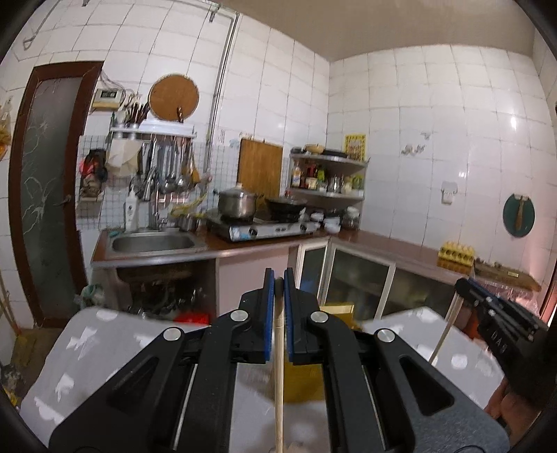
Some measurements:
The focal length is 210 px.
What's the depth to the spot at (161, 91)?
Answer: roughly 109.6 cm
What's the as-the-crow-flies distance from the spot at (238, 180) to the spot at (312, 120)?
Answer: roughly 109.8 cm
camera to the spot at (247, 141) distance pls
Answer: roughly 163.3 cm
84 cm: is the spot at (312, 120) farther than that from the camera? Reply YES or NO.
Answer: YES
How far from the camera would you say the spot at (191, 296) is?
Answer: roughly 127.9 cm
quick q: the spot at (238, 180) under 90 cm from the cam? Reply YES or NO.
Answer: NO
